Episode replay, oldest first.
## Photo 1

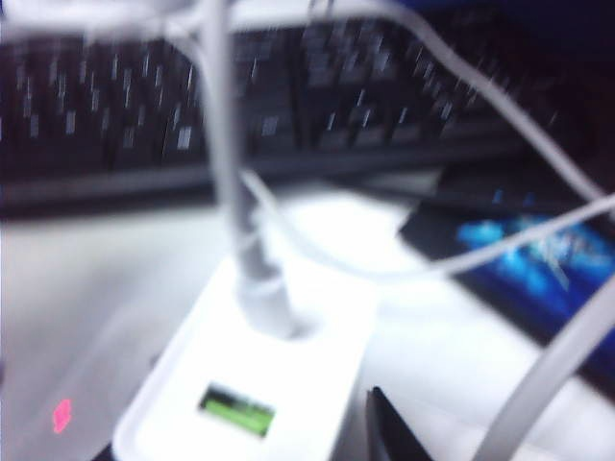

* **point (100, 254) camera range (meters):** 0.21
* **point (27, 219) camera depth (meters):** 0.23
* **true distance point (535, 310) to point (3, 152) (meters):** 0.26
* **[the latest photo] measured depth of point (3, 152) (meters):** 0.22
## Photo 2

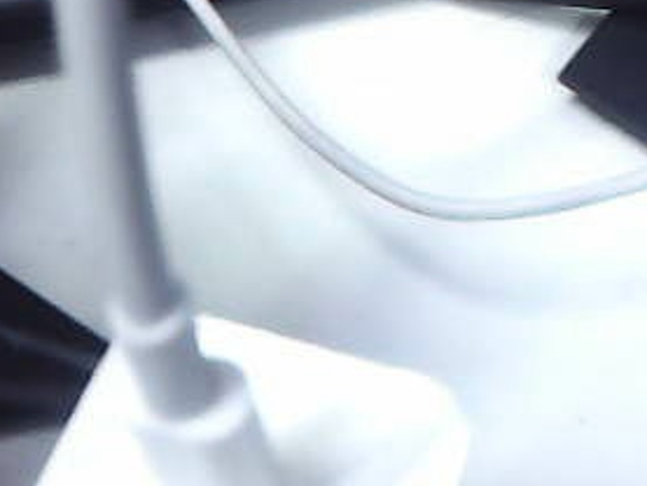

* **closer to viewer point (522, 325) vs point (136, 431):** point (136, 431)
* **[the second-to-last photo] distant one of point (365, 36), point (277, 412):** point (365, 36)
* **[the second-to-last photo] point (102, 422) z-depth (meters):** 0.16
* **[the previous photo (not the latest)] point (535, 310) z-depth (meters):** 0.18
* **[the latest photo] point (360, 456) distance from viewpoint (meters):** 0.09
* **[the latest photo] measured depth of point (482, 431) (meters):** 0.19
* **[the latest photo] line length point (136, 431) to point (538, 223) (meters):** 0.14
